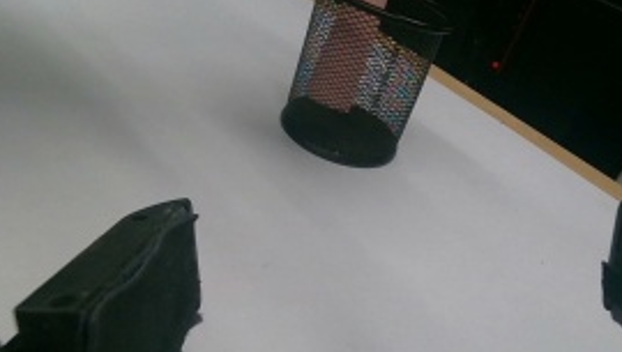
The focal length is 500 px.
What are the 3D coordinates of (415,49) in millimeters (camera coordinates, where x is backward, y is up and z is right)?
(-282, 72, 60)

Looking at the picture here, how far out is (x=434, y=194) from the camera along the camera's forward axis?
321 mm

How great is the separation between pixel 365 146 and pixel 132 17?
0.738ft

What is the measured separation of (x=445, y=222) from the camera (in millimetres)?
299

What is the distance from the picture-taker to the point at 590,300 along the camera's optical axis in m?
0.272

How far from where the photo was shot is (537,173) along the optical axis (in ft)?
1.297

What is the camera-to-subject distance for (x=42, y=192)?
0.230 m

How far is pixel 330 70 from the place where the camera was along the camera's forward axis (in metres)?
0.297

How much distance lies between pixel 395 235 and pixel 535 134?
313 millimetres

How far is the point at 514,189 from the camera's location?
1.180ft

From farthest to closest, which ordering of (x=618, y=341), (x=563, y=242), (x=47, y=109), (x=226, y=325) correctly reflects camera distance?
(x=563, y=242)
(x=47, y=109)
(x=618, y=341)
(x=226, y=325)

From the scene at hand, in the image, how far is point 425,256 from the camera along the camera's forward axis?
0.871 ft

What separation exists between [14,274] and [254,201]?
0.359 ft

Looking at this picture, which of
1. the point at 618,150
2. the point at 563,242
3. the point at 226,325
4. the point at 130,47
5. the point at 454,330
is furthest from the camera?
the point at 618,150

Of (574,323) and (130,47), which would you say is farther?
(130,47)

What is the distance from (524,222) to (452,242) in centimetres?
7.6

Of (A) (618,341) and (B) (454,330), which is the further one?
(A) (618,341)

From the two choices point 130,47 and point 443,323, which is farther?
point 130,47

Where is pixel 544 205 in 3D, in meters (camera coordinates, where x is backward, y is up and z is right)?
(-0.353, -0.022, 0.173)

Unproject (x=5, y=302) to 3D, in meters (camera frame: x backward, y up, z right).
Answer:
(-0.181, -0.044, -0.104)

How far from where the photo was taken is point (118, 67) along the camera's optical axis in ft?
1.115

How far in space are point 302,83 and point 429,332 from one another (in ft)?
0.559

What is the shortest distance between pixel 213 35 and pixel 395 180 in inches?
8.30
